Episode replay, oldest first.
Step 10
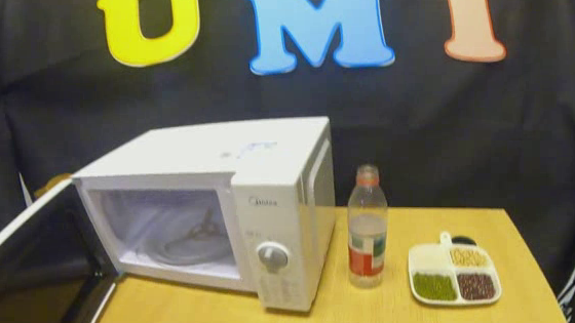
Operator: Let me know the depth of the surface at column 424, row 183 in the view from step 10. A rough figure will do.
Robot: 72 cm
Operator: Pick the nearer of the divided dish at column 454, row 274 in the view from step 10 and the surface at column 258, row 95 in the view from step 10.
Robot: The divided dish at column 454, row 274 in the view from step 10
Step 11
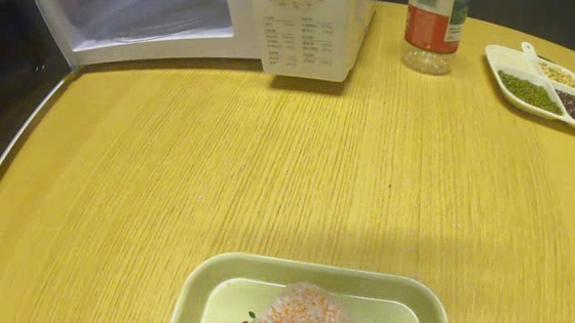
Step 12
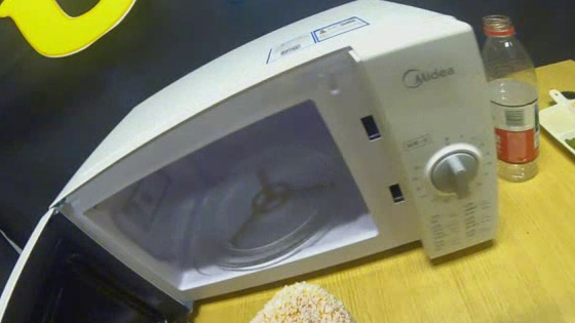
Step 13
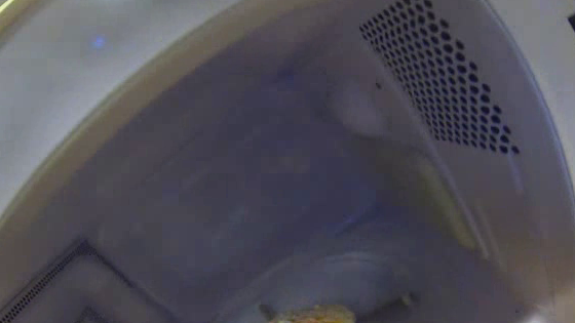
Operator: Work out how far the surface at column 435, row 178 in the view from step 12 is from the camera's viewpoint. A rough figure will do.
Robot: 23 cm
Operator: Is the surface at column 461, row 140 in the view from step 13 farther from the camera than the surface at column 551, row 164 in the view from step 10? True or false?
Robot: False
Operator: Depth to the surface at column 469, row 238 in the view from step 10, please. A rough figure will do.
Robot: 56 cm
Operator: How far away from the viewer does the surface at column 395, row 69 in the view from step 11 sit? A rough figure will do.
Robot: 34 cm
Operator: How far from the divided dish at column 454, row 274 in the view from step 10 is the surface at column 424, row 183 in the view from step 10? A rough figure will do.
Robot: 30 cm
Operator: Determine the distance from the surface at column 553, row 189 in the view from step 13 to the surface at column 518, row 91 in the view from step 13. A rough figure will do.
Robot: 3 cm
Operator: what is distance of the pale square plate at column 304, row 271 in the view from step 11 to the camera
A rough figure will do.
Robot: 18 cm
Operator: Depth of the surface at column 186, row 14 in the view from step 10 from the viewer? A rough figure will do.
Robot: 70 cm
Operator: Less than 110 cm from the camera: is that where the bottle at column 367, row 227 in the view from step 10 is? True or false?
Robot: True
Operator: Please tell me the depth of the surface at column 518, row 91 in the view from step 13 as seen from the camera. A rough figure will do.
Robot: 7 cm
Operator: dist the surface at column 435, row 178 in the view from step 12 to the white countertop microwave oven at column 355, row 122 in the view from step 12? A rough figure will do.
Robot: 8 cm
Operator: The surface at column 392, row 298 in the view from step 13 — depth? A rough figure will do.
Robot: 19 cm
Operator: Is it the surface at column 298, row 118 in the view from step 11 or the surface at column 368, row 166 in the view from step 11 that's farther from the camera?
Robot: The surface at column 298, row 118 in the view from step 11
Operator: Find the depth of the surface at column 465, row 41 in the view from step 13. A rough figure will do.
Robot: 7 cm
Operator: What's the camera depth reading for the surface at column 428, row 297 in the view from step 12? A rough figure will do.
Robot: 27 cm
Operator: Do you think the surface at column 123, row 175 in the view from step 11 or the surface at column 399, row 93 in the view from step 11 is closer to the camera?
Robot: The surface at column 123, row 175 in the view from step 11
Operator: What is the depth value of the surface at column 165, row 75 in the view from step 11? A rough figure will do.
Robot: 37 cm
